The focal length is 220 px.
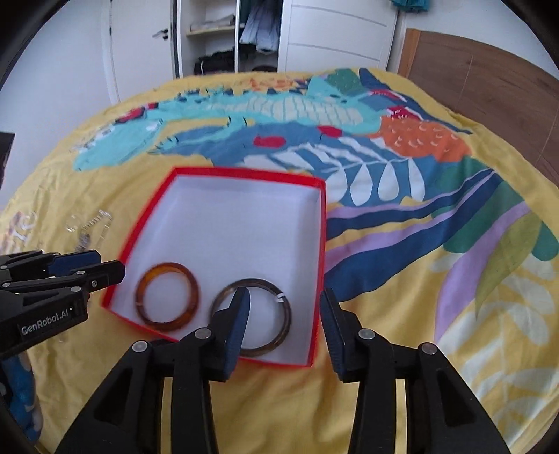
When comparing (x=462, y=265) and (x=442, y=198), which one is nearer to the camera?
(x=462, y=265)

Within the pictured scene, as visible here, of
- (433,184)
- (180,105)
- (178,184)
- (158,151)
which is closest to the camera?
(178,184)

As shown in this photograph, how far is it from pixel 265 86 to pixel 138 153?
56.8 centimetres

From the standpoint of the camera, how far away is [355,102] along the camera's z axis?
0.570 metres

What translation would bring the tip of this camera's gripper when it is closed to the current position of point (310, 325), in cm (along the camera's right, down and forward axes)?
(2.2, 4.2, 5.3)

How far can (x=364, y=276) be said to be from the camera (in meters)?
0.204

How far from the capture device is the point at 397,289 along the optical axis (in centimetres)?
19.3

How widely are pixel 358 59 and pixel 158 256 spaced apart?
1572 millimetres

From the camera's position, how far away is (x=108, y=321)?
0.536 feet

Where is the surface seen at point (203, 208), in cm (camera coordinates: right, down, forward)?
(-10.4, -3.9, 26.2)

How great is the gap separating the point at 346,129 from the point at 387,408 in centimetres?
51.0

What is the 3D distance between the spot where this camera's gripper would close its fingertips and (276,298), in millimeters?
72

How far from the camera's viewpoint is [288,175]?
10.06 inches

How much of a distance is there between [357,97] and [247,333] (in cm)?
74.7

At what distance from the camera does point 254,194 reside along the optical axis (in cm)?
27.8

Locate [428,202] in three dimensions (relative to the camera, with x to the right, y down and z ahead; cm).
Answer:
(22.5, -5.6, 28.0)

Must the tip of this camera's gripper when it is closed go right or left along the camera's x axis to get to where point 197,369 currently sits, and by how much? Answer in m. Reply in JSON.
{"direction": "left", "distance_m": 0.029}

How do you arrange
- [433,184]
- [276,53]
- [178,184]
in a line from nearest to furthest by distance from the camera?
[178,184]
[433,184]
[276,53]

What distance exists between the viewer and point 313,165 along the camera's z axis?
32.4 cm

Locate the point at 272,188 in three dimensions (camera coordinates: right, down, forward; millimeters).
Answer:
(-16, -63, 270)

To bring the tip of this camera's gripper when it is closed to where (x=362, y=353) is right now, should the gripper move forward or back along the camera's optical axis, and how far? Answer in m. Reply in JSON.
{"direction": "back", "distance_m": 0.061}

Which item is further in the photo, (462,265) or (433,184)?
(433,184)

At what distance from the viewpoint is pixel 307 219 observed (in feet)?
0.857

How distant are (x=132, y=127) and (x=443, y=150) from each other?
79.7cm

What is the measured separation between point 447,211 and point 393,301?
19.5 cm

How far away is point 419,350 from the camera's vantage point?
0.063 meters
